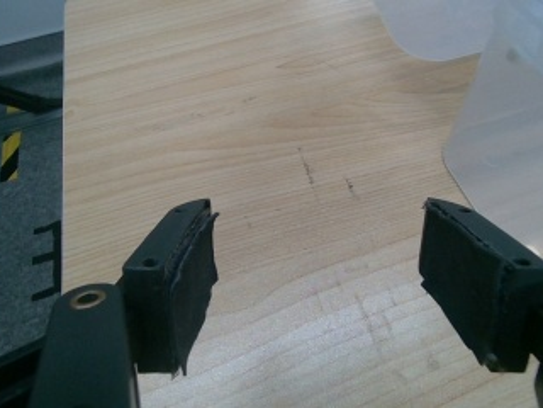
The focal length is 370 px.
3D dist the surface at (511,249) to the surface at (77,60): 33 cm
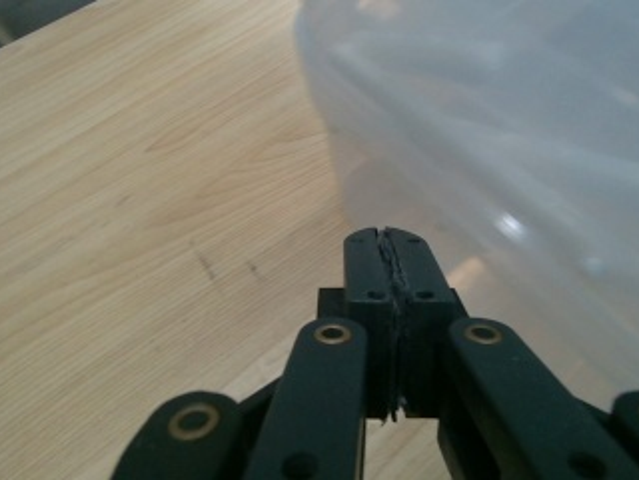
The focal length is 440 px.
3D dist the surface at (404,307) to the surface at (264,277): 16 cm
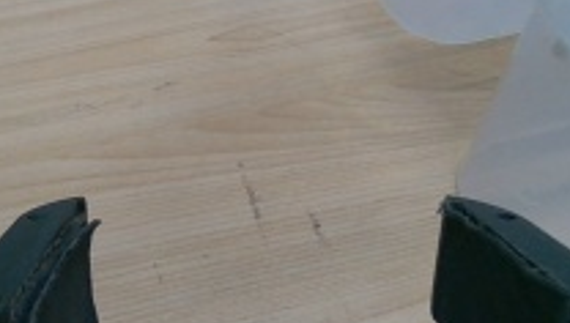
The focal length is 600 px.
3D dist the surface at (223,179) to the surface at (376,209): 6 cm
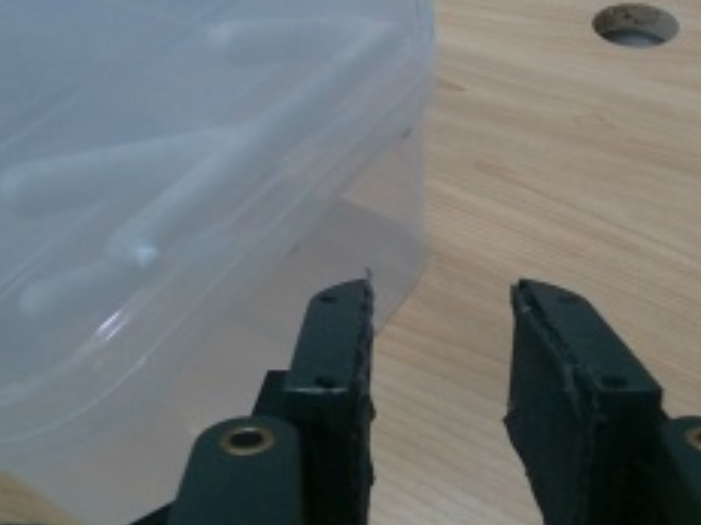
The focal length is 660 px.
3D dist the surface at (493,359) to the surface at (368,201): 8 cm
